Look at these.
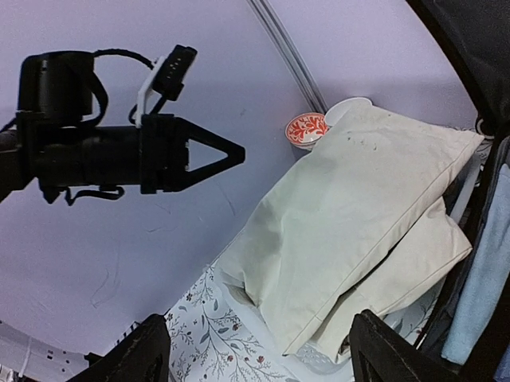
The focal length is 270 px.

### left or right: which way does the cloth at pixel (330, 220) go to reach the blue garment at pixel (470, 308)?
right

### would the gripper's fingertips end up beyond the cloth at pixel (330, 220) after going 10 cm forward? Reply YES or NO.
NO

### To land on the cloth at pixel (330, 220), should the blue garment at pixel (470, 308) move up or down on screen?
up

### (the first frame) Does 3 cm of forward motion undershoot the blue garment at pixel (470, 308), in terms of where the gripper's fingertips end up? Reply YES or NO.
YES

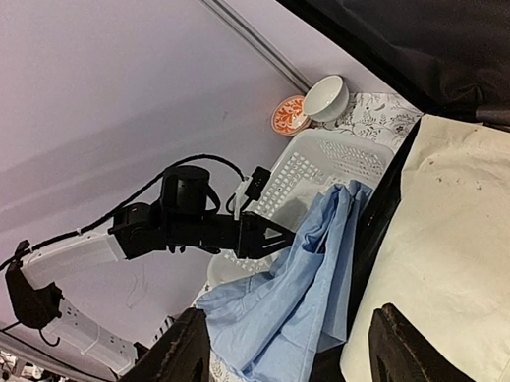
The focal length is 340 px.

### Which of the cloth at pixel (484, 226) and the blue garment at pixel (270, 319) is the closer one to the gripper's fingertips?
the cloth

